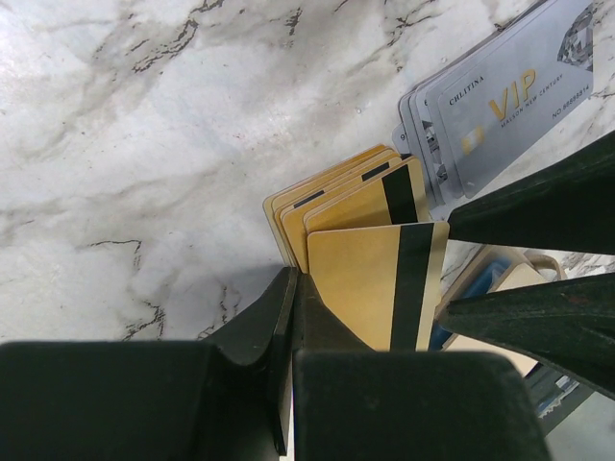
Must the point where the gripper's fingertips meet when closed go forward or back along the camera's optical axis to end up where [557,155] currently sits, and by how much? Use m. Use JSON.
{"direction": "forward", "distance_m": 0.052}

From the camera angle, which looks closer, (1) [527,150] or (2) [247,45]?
(2) [247,45]

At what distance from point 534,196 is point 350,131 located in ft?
0.216

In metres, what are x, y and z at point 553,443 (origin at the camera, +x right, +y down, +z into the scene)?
(0.268, 0.229, 0.408)

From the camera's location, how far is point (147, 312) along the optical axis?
0.131 meters

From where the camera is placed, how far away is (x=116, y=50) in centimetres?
9.7

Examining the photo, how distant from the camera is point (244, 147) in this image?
0.403 feet

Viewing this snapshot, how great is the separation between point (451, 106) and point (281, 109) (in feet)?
0.225

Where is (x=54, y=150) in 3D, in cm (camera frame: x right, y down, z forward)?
(-6.8, -2.3, 10.0)

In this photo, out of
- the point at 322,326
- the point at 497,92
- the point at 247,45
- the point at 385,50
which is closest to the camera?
the point at 322,326

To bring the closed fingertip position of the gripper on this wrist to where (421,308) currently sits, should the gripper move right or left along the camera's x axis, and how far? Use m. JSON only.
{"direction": "right", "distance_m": 0.055}

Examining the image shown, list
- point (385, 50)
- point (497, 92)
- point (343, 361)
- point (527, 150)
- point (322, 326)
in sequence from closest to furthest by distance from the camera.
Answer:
1. point (343, 361)
2. point (322, 326)
3. point (385, 50)
4. point (497, 92)
5. point (527, 150)

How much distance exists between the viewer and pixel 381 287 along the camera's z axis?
0.508 ft

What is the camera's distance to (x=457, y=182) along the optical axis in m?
0.164

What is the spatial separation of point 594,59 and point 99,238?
23.2 centimetres

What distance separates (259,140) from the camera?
0.124 m

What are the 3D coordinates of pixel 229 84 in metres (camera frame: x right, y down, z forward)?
(-0.024, -0.045, 0.113)

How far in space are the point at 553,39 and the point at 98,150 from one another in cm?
17.8

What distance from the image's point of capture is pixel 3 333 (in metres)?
0.112

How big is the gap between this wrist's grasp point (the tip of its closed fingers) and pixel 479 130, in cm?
10.0

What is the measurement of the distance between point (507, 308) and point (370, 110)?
81 mm

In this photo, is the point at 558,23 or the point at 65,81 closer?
the point at 65,81

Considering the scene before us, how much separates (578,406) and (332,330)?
44.9 centimetres

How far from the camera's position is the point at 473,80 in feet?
0.476

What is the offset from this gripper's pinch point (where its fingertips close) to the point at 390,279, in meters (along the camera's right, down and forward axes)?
(0.039, 0.000, 0.004)

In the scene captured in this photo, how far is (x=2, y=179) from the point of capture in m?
0.097
